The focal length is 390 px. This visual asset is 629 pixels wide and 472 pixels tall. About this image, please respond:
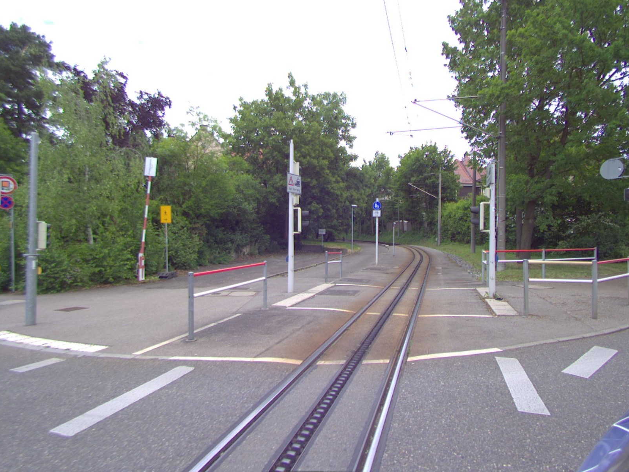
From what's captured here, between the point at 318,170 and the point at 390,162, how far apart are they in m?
53.8

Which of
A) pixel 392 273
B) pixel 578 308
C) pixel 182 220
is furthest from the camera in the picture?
pixel 182 220

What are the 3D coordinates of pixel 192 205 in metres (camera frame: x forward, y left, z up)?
(18.00, 5.66, 1.37)

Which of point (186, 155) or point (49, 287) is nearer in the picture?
point (49, 287)

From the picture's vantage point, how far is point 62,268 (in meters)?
11.6

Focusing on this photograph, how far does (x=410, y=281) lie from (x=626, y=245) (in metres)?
14.0

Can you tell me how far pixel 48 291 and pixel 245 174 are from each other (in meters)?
13.7

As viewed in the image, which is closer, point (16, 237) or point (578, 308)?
point (578, 308)

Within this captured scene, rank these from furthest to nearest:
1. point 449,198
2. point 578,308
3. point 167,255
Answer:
point 449,198 → point 167,255 → point 578,308

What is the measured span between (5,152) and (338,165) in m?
22.3

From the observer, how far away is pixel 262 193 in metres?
27.0

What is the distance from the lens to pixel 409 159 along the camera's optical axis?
171 feet

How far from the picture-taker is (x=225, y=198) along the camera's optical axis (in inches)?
785

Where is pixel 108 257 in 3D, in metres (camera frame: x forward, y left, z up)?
(12.66, 6.69, -0.65)

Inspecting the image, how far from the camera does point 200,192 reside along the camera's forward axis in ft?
59.4

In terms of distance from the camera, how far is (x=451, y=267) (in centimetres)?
1775

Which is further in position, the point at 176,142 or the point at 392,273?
the point at 176,142

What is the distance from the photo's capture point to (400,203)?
192 feet

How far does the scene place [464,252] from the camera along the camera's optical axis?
92.7ft

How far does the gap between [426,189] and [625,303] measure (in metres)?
46.3

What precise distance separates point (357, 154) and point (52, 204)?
23985 mm

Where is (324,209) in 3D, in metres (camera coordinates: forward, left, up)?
(29.66, -0.78, 1.96)

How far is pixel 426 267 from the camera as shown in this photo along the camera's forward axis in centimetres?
1798
